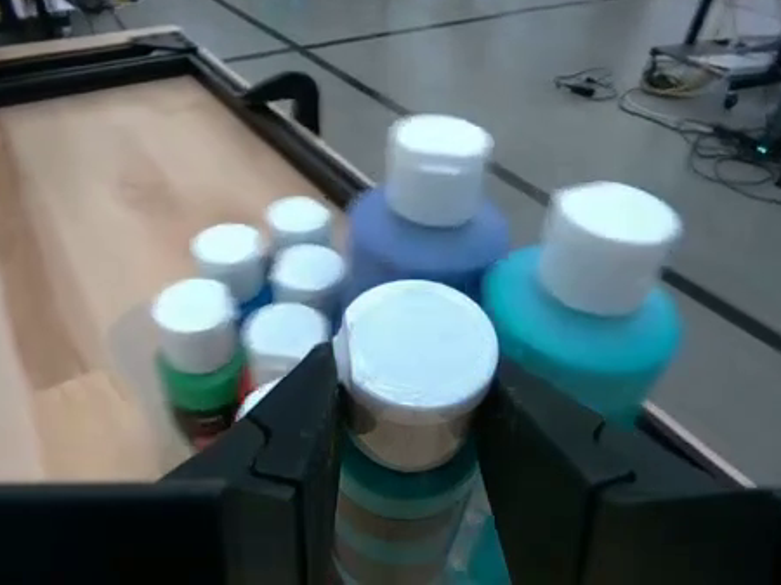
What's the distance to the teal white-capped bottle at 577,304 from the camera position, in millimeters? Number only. 133
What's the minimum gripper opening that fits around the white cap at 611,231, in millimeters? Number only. 26
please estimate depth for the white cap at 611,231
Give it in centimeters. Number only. 12.2
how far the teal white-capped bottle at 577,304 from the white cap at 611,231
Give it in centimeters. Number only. 2.0
